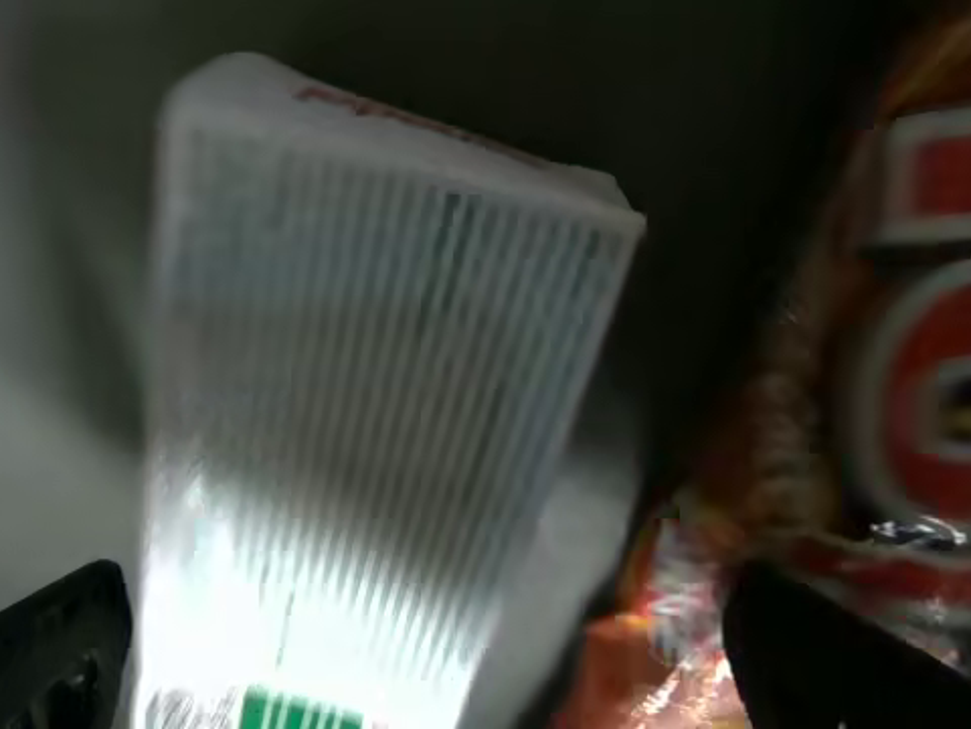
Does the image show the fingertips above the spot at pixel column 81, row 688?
Yes.

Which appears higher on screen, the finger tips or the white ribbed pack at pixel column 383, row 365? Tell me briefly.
The white ribbed pack at pixel column 383, row 365 is higher in the photo.

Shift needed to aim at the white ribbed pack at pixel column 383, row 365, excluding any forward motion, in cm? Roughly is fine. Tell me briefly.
Approximately 0 cm left and 4 cm up.

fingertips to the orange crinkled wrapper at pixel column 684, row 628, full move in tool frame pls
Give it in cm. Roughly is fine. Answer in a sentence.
The orange crinkled wrapper at pixel column 684, row 628 is 4 cm right, 1 cm down and 0 cm back.

